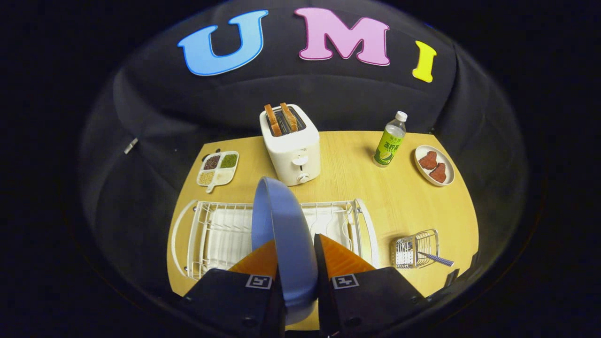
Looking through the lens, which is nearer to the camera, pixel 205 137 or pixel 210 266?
pixel 210 266

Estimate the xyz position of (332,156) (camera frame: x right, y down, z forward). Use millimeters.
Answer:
(90, -69, 488)

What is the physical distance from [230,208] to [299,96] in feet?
1.562

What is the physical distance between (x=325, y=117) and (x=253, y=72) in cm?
34.4

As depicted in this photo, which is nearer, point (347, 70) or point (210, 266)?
point (210, 266)

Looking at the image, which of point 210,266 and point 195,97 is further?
point 195,97

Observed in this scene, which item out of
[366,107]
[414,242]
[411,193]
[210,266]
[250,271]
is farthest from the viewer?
[366,107]

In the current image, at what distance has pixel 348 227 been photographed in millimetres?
334

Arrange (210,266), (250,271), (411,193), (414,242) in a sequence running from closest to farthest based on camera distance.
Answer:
(250,271) < (414,242) < (210,266) < (411,193)

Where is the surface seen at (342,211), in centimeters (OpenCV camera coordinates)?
(9.1, 9.9, 35.2)

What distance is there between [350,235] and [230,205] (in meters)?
0.290

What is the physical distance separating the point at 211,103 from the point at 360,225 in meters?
0.673

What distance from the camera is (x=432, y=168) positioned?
1.369 feet

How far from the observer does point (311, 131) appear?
1.073 feet

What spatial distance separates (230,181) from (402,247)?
513 millimetres

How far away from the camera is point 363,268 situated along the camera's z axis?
7.6 cm

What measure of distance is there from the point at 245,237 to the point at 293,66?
58.4cm

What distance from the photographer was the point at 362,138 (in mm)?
538

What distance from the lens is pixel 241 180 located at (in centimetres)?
43.8

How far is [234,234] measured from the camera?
1.064 feet

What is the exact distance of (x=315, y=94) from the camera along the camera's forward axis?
1.583 feet

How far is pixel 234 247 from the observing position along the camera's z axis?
0.995 ft

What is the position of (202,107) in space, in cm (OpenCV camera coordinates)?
(-39.7, -30.0, 44.4)
